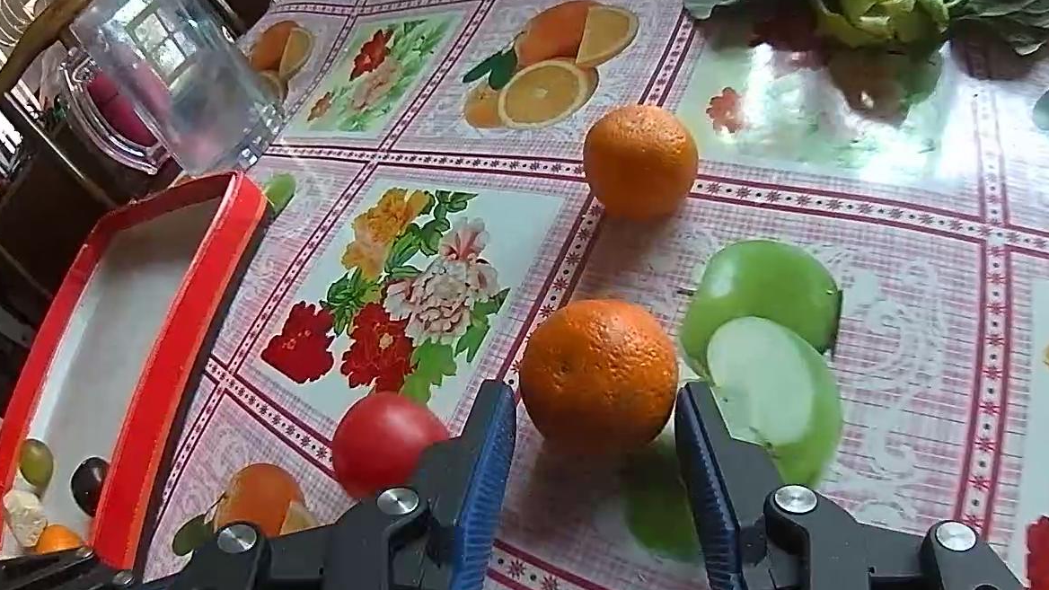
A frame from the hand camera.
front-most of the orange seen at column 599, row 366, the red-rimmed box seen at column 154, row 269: orange
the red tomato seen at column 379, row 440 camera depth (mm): 120
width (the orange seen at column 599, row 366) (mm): 34
